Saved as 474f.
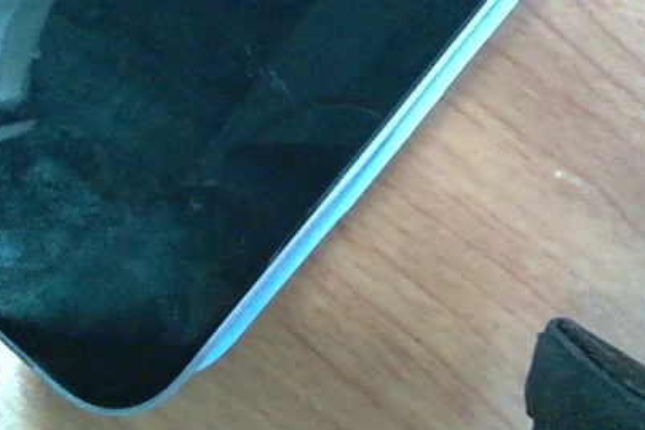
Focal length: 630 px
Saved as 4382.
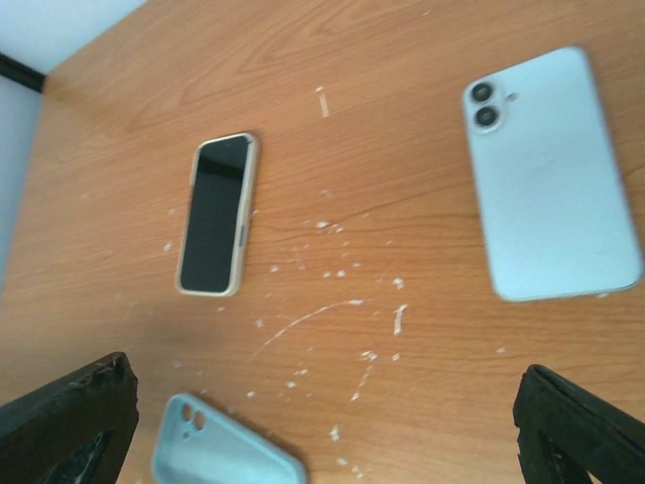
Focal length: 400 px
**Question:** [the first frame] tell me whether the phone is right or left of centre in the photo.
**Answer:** left

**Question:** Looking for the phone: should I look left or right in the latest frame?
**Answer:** right

